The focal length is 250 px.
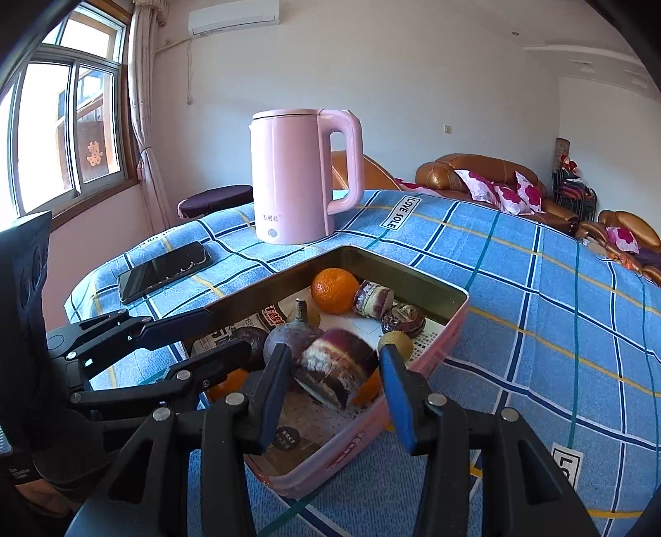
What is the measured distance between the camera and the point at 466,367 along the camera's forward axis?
18.2 centimetres

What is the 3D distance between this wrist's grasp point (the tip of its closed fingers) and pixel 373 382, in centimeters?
4.2

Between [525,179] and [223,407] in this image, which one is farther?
[525,179]

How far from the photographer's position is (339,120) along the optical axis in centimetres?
31.3

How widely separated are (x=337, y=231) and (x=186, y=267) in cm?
25.9

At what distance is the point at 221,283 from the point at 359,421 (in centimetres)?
24.3

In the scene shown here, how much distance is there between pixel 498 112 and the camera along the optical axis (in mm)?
2078

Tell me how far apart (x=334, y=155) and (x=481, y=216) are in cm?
107.3

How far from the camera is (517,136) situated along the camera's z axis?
88.80 inches

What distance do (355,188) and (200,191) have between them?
2.143 meters

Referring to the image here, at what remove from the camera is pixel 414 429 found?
6.5cm

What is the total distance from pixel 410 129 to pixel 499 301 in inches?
98.22

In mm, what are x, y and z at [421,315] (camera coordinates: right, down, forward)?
(76, 27, 210)

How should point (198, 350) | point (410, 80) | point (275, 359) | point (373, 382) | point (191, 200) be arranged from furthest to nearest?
point (410, 80) > point (191, 200) > point (198, 350) > point (373, 382) > point (275, 359)

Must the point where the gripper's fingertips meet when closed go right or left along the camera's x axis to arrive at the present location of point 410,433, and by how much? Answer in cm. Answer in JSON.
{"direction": "right", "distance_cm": 2.2}

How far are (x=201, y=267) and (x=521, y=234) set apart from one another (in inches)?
19.40

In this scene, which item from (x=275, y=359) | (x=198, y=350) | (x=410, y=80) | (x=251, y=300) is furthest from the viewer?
(x=410, y=80)

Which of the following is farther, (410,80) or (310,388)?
(410,80)

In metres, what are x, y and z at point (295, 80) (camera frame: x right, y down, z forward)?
(-0.336, -1.783, 1.666)

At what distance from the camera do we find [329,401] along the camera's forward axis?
107 millimetres

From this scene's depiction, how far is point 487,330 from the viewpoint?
0.704 ft

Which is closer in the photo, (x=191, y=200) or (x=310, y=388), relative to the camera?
(x=310, y=388)

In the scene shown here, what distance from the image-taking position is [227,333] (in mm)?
210

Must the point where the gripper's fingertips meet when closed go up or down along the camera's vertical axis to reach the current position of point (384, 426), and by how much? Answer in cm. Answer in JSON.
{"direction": "down", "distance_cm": 5.6}

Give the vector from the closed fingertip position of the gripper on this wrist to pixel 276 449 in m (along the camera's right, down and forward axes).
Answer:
(-0.037, 0.067, 0.003)

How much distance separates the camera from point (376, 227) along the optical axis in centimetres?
40.8

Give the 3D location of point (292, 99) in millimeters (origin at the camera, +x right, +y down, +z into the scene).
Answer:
(-361, -1614, 1759)
